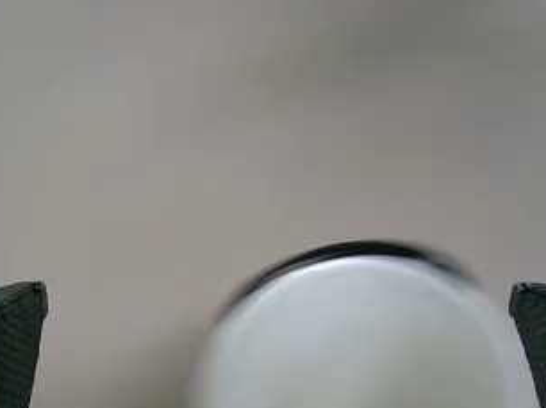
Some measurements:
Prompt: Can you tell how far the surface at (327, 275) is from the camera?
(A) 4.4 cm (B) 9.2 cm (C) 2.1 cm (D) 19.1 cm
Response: D

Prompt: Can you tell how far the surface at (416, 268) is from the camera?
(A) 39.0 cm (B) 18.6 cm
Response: B

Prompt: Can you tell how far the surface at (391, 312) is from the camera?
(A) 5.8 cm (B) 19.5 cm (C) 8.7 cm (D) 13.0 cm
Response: B

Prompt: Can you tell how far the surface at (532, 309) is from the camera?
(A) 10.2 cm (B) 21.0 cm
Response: A

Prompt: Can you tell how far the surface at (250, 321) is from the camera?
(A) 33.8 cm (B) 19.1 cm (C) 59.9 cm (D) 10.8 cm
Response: B

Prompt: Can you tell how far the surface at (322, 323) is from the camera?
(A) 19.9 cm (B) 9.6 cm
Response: A

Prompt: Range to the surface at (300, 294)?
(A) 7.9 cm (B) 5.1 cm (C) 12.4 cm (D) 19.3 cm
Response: D

